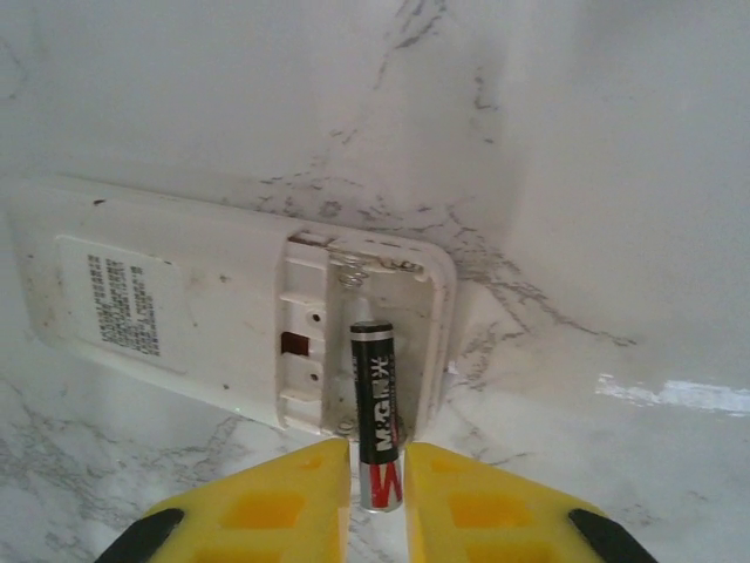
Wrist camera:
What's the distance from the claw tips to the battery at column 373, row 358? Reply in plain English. 0.8 in, roughly.
